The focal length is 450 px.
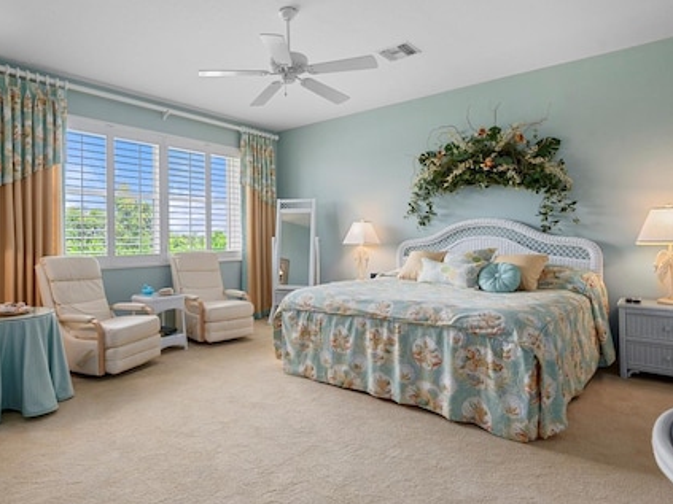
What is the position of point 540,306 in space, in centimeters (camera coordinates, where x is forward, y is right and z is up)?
(317, 130, -35)

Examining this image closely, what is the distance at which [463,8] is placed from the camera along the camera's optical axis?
327 cm

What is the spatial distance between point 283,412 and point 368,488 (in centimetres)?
100

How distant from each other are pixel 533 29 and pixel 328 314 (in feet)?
9.15

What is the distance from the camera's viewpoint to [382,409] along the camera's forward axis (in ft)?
10.5

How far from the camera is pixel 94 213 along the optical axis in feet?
14.6

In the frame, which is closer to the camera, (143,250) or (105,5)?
(105,5)

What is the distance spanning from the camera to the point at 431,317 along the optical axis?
312cm

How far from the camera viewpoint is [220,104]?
5.23m

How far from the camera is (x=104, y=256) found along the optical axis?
4528mm

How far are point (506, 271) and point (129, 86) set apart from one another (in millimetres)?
4153

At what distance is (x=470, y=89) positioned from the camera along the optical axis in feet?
16.7

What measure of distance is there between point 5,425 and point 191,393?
3.98 feet

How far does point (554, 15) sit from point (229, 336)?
408 cm

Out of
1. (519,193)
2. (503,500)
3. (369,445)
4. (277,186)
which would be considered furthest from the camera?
(277,186)

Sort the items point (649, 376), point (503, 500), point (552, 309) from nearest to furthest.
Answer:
point (503, 500), point (552, 309), point (649, 376)

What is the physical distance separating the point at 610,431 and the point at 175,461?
255 centimetres

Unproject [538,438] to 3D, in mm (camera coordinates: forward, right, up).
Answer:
(2845, 1144, -1074)

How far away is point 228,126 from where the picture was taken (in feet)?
19.1

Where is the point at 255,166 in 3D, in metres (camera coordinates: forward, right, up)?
(6.27, -1.19, 1.24)

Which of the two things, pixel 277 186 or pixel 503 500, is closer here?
pixel 503 500

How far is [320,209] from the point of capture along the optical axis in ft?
21.0

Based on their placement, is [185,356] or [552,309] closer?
[552,309]
